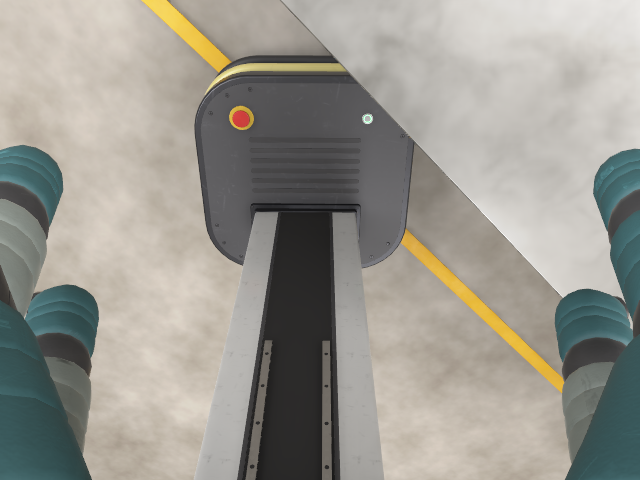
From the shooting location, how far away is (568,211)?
1.740 feet

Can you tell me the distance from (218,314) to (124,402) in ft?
1.74

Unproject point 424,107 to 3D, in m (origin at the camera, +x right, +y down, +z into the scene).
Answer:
(0.093, -0.118, 0.478)

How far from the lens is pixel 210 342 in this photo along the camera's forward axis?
167.0 centimetres

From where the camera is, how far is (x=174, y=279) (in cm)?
154.5

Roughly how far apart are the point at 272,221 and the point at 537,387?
3.840 feet

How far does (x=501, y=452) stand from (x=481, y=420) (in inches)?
7.69

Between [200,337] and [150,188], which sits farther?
[200,337]

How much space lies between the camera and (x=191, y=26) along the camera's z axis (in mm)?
1178

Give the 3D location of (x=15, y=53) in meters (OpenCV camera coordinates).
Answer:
(-0.693, -0.425, 1.219)

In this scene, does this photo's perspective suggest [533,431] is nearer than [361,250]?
No

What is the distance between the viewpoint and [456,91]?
47.0 centimetres

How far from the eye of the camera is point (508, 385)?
174.9 cm

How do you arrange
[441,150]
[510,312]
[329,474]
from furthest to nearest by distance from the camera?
[510,312]
[329,474]
[441,150]

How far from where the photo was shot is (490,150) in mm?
498

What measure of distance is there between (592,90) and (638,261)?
0.45 meters

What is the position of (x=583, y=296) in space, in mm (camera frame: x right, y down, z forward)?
(64, 14, 131)

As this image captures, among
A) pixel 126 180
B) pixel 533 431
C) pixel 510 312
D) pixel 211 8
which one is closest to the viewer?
pixel 211 8

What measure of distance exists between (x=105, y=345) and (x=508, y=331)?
1249mm

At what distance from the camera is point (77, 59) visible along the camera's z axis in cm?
122.4

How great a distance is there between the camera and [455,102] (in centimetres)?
47.5
